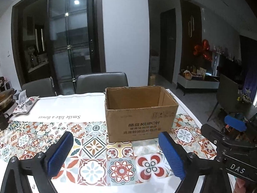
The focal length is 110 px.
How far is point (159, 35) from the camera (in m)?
2.922
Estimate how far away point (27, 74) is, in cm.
151.6
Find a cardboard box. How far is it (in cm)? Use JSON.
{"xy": [141, 123], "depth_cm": 33.3}
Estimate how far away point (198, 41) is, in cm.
175.3
